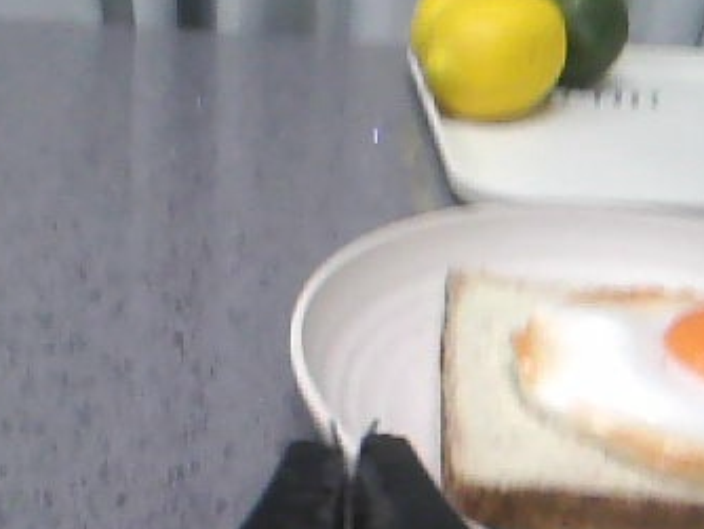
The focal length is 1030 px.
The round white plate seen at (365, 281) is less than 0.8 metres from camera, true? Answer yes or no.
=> yes
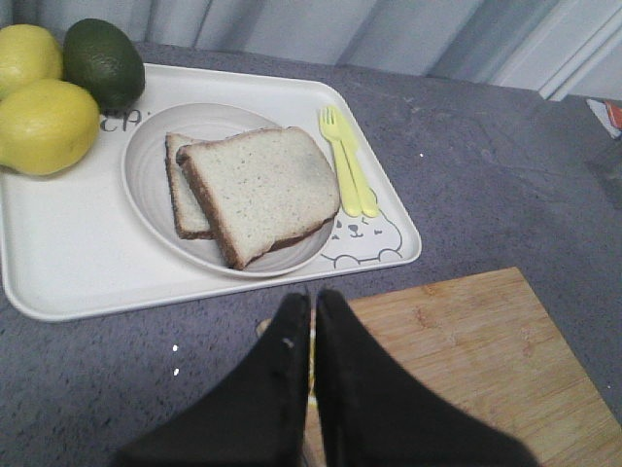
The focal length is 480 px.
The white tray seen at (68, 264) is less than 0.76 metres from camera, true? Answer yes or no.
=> yes
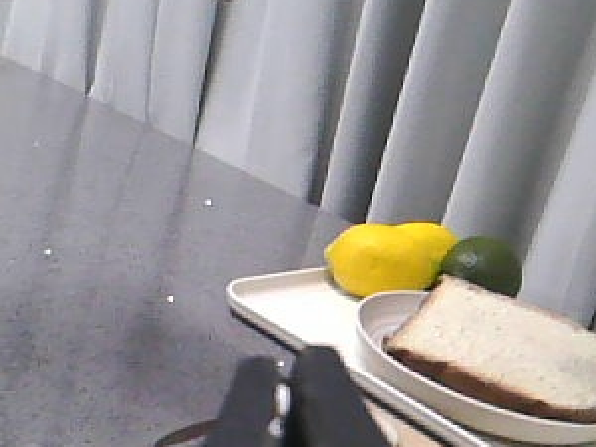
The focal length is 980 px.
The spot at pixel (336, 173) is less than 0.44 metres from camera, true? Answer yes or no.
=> no
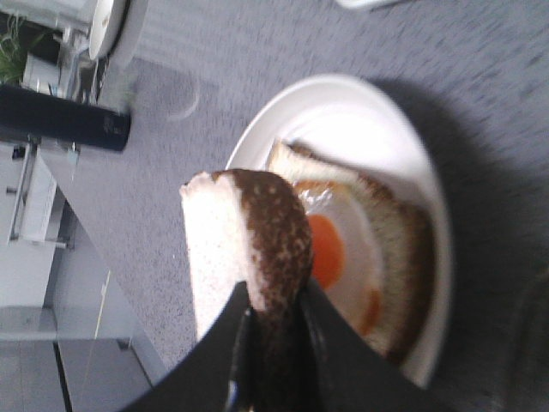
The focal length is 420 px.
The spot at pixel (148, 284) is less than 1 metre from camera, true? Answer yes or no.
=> yes
